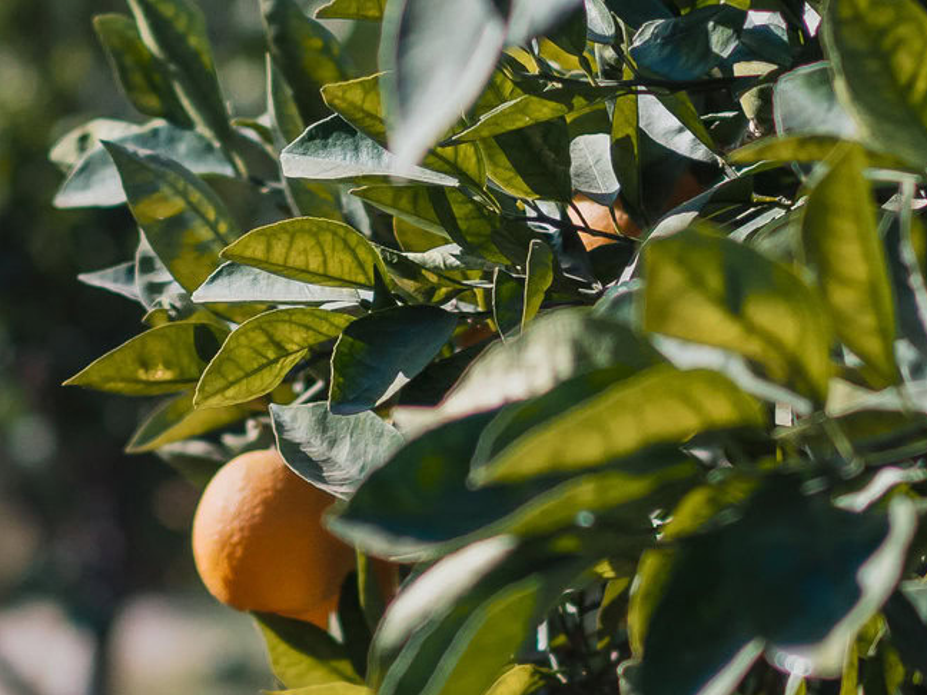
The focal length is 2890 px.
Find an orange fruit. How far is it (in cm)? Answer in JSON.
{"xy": [268, 541], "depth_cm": 117.2}
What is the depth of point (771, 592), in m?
0.866
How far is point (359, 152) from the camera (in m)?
1.115
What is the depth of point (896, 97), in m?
0.961
